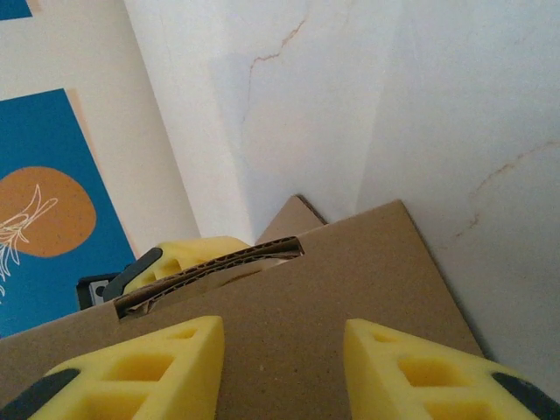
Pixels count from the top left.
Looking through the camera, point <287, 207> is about 23 centimetres away.
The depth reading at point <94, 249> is 65 centimetres.
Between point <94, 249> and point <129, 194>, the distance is 12 centimetres.
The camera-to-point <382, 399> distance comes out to 6 centimetres.
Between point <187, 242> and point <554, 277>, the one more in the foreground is point <554, 277>.
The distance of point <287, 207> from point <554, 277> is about 15 centimetres.
